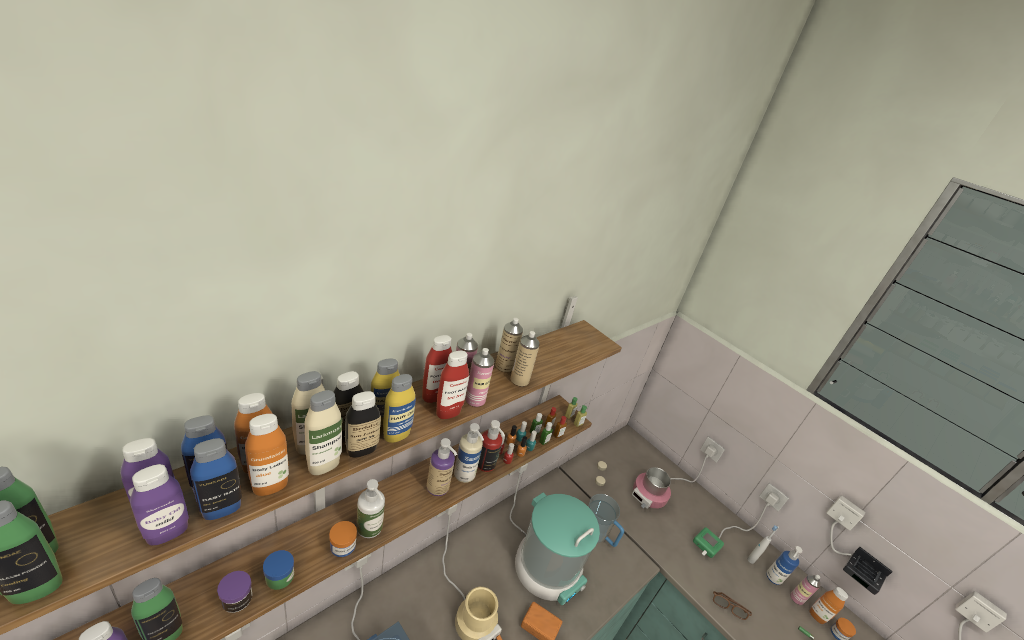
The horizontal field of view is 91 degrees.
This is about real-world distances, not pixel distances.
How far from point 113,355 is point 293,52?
51.4 cm

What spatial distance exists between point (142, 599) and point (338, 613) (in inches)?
31.09

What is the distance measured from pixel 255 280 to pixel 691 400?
1.834 m

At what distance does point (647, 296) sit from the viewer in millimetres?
1856

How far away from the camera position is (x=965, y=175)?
4.442 feet

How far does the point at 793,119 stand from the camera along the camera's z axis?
1.626 m

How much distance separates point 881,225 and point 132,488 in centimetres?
193.5

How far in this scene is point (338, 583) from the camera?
4.896 ft

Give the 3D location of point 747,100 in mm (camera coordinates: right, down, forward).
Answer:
(733, -683, 1563)

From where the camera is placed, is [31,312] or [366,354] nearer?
[31,312]

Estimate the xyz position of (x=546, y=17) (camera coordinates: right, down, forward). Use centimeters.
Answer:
(6.3, -55.5, 92.2)

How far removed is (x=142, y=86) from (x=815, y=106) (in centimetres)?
174.2

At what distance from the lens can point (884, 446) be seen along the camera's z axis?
164.6 cm

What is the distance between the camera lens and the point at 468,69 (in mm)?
875

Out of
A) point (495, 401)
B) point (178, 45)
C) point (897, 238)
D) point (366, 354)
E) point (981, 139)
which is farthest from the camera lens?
point (897, 238)

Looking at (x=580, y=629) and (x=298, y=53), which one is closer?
(x=298, y=53)

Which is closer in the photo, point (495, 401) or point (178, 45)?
point (178, 45)

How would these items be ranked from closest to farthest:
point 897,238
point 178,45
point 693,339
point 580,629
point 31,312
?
point 178,45 < point 31,312 < point 897,238 < point 580,629 < point 693,339

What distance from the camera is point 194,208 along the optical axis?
71.1 cm

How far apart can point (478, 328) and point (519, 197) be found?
353 millimetres

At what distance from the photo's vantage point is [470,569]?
5.592ft

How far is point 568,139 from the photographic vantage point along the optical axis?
3.717ft

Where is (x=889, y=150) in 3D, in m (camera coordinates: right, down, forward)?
(1.099, -0.493, 1.462)
